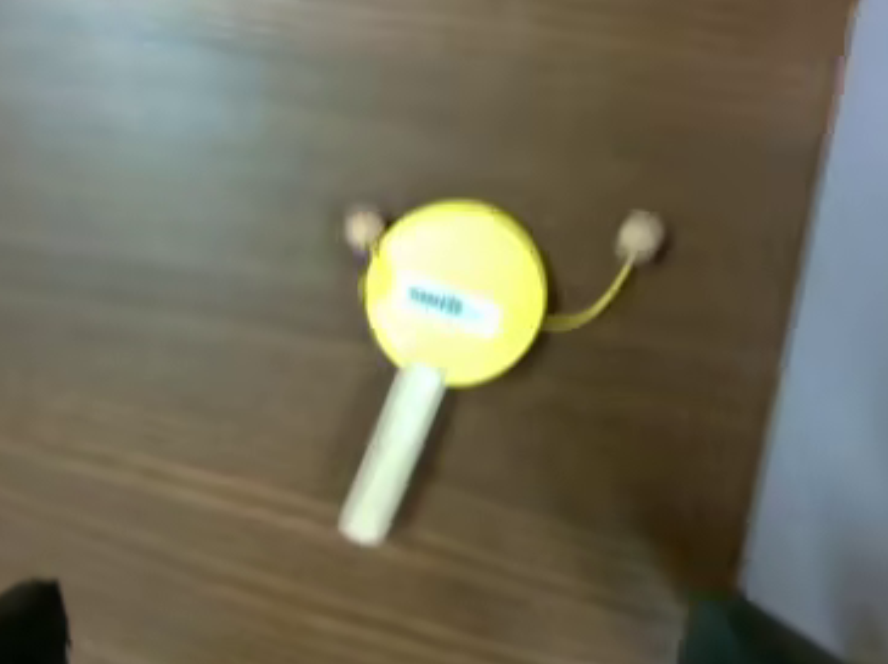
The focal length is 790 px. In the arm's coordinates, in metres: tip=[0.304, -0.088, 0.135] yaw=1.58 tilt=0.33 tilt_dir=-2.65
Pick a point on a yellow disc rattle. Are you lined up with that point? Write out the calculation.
Yellow disc rattle: pixel (456, 290)
Where the gripper would land: (449, 383)
Error right in the image ≈ 0.001 m
Error up in the image ≈ 0.027 m
Image right, in the arm's axes = (cos(yaw), sin(yaw)) = (cos(1.58), sin(1.58)) = (-0.009, 1.000)
Image up, in the arm's axes = (-sin(yaw), cos(yaw)) = (-1.000, -0.009)
Move = error right × image right + error up × image up = 0.001 × (-0.009, 1.000) + 0.027 × (-1.000, -0.009) = (-0.027, 0.001) m
New position = tip + move = (0.304, -0.088) + (-0.027, 0.001) = (0.277, -0.087) m
Length of the move = √((-0.027)² + 0.001²) = 0.027 m
Lined up (within 0.02 m)? 0.027 ≥ 0.02, so no
